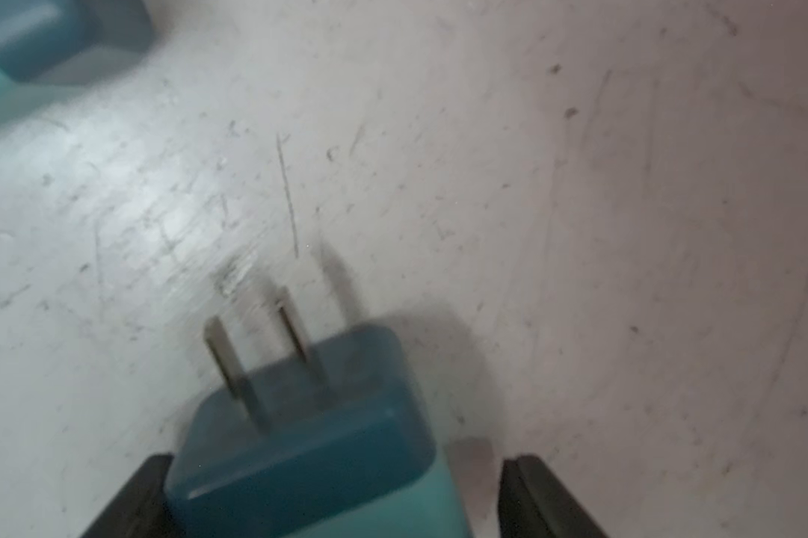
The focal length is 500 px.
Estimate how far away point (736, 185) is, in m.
0.09
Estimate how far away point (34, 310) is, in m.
0.09
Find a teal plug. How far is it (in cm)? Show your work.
Pixel: (315, 504)
Endpoints: (184, 532), (438, 448)
Span in the image = √((438 - 184)² + (532 - 448)²) = 268 px
Actual span ≈ 4.2 cm
Distance from the camera = focal length × actual span / span in the image = 500 × 4.2 / 268 = 7.8 cm
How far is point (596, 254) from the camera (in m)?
0.10
